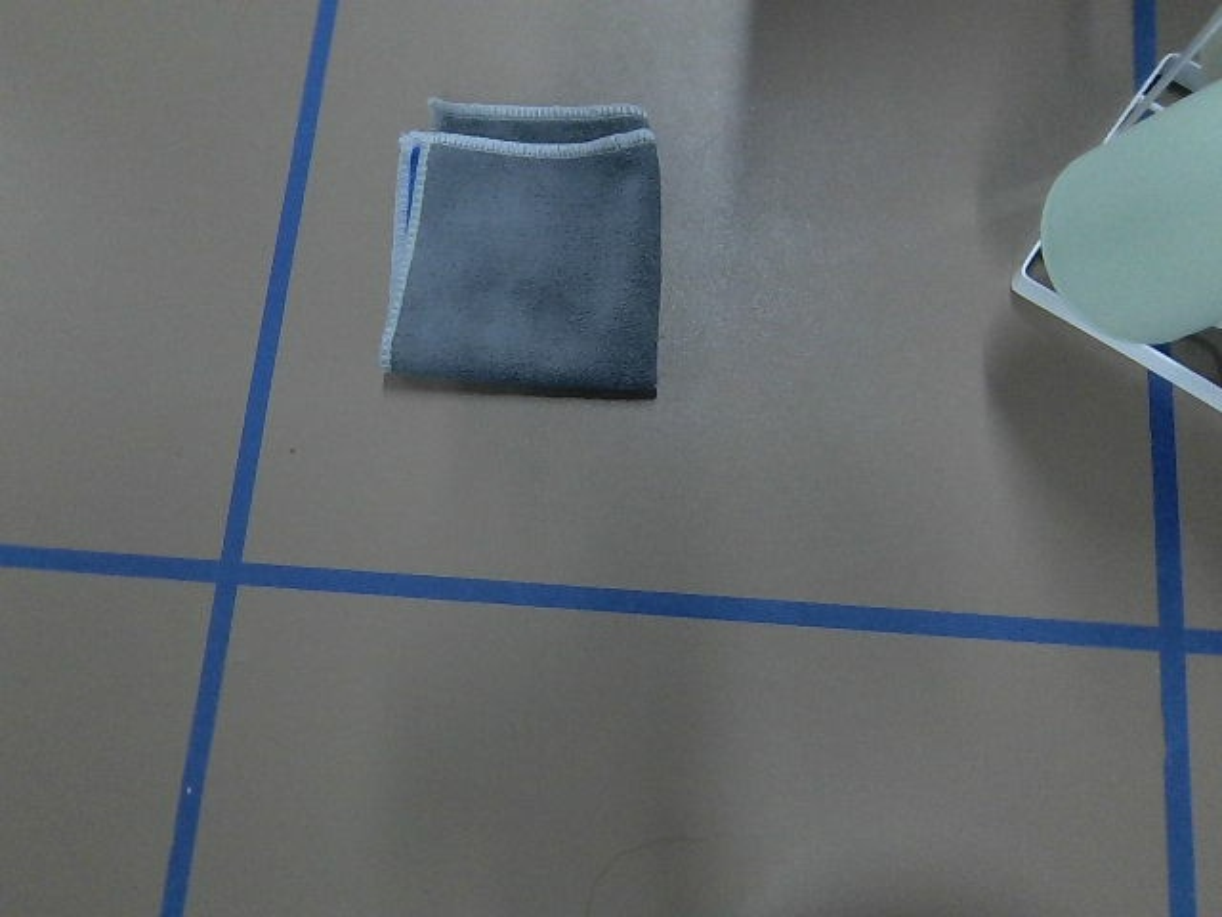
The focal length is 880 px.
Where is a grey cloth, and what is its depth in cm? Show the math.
Location: (527, 239)
Endpoints: (396, 241), (659, 252)
Apparent size = sqrt((659 - 396)**2 + (252 - 241)**2) = 263 px
Actual size ~ 12.6 cm
Depth = focal length * actual size / apparent size = 880 * 12.6 / 263 = 42.2 cm
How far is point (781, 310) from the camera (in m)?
0.398
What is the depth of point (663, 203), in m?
0.413
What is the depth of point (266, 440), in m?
0.405
